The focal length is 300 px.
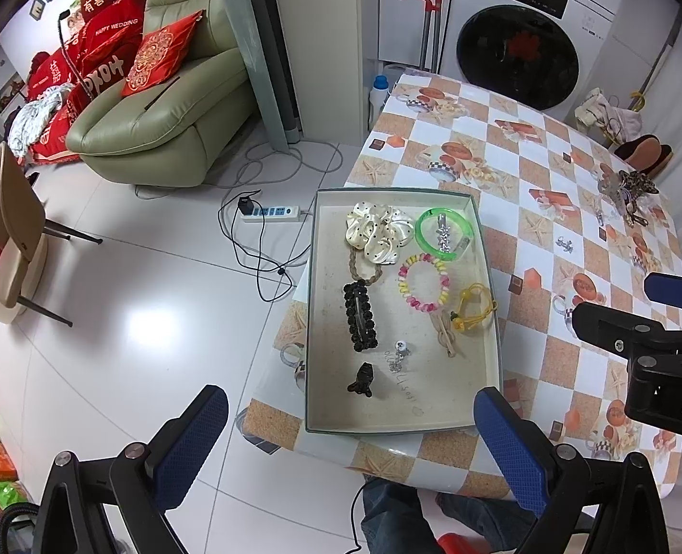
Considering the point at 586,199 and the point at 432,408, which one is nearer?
the point at 432,408

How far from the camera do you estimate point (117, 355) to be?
3.027 ft

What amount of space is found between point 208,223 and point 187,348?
0.50 meters

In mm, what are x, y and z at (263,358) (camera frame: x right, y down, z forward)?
(-249, 258, 898)

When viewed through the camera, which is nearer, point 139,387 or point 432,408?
point 432,408

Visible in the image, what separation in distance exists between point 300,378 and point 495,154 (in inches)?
18.76

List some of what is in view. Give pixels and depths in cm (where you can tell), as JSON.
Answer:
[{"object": "silver star clip", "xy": [442, 231], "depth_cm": 37.3}, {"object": "shallow rectangular tray", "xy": [315, 311]}]

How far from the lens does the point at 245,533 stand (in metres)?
0.65

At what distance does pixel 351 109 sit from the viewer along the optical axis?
1.03m

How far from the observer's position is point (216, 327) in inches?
37.11

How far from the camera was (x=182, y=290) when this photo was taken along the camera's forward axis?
1003 millimetres

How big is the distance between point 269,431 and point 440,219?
34.3cm

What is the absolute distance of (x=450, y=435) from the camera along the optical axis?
0.28 m

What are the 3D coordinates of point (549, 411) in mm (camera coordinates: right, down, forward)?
(267, 166, 280)

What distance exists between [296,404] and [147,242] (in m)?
1.18

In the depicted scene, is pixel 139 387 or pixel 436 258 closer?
pixel 436 258

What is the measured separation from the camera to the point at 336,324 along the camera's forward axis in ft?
1.11

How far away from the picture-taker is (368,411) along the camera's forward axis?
11.67 inches
